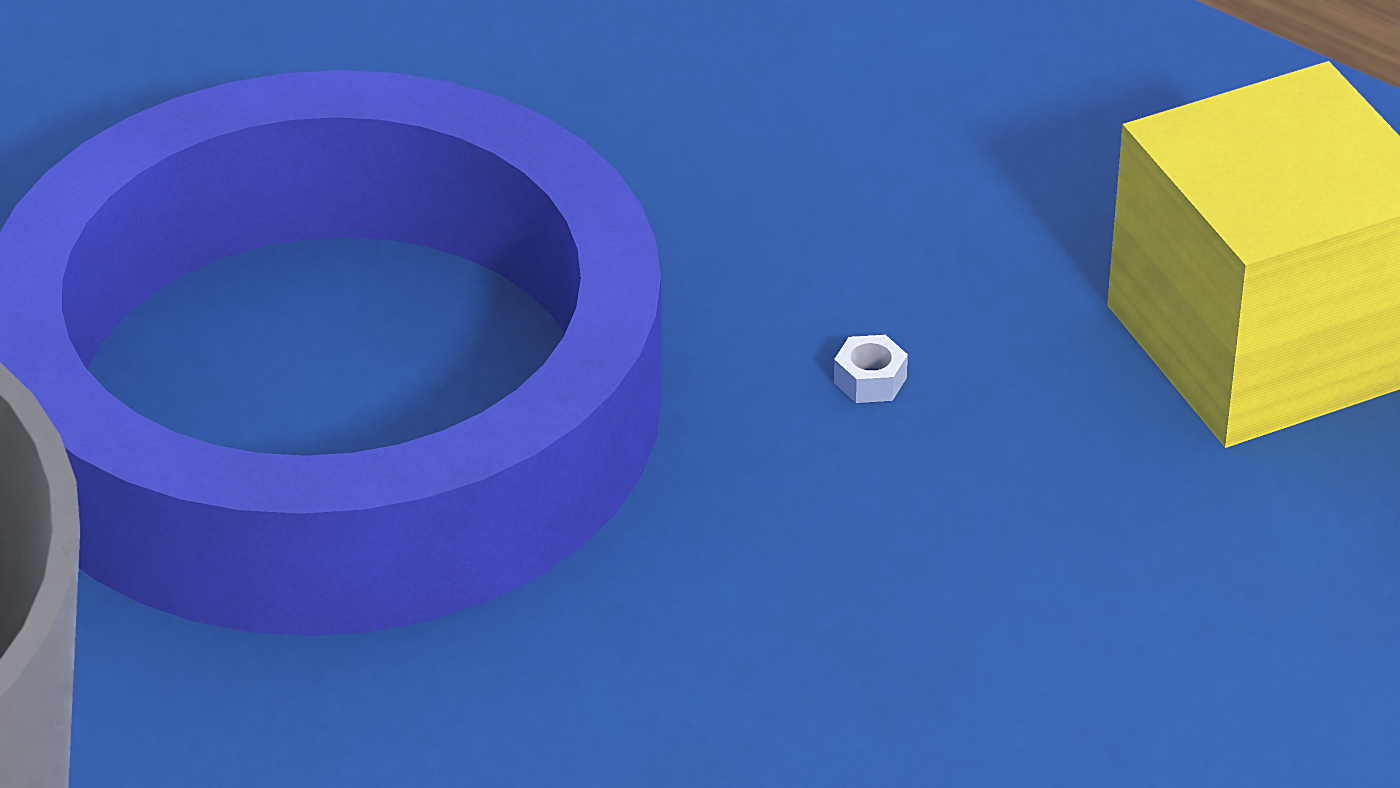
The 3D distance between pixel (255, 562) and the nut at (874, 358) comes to 4.2 in.
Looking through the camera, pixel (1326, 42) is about 47.6 in away.
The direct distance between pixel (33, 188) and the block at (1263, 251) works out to 7.2 in.
